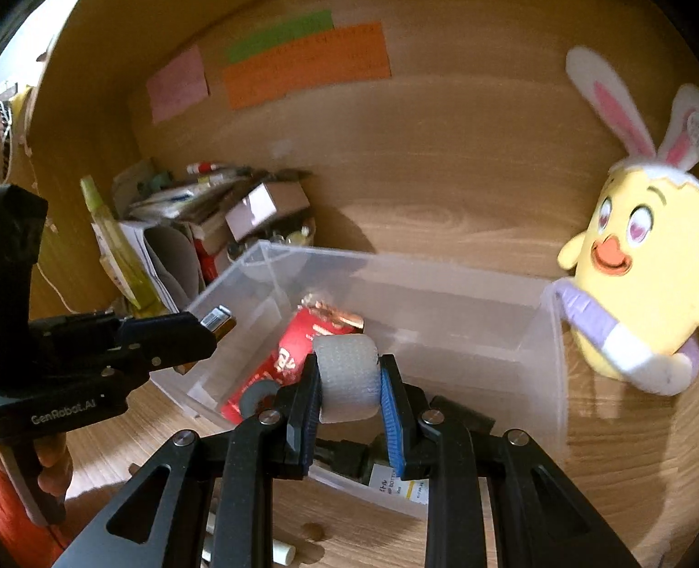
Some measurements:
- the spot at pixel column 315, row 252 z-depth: 235 mm
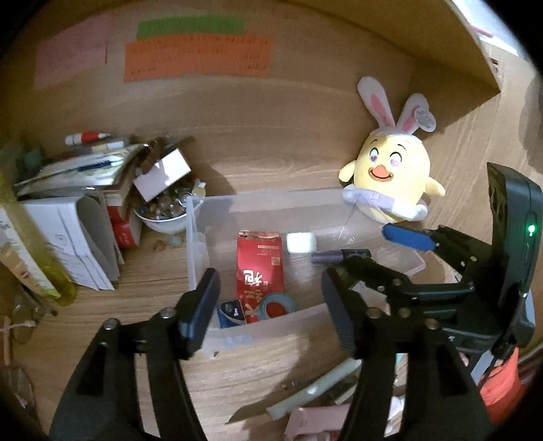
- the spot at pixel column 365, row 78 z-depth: 281 mm
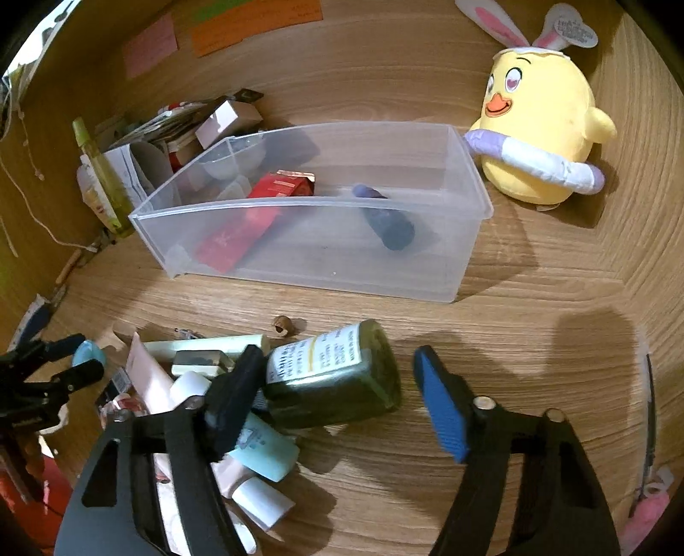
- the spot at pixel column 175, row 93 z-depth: 298 mm
